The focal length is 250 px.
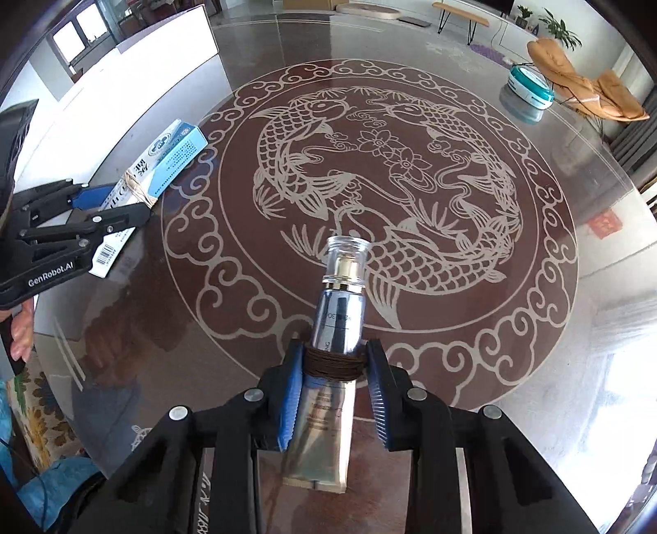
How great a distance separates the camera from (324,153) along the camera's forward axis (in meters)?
0.164

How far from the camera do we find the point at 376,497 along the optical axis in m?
0.106

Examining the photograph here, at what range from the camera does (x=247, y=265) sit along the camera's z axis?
5.65 inches

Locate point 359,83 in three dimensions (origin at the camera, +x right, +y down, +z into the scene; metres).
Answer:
(0.026, -0.193, 0.189)

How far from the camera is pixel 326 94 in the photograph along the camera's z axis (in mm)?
184

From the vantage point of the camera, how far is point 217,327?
5.29 inches

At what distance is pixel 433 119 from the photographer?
0.174 meters

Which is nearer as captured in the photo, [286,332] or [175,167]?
[286,332]

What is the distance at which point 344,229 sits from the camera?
0.147m

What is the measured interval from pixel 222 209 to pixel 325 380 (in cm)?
12.6

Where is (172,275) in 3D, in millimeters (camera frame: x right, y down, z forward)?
(-106, -4, 143)

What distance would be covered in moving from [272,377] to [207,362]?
0.063 metres

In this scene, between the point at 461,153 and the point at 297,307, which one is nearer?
the point at 297,307

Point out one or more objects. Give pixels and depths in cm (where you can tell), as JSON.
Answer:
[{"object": "teal-and-white round case", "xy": [529, 88]}, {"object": "clear cap", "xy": [345, 258]}, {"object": "carp-and-cloud motif", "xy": [381, 180], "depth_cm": 15.6}, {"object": "cosmetic tube", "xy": [337, 316], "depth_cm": 10.9}]

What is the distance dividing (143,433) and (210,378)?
8.0 cm

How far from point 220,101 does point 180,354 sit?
0.781ft

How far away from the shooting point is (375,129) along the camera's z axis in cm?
17.0
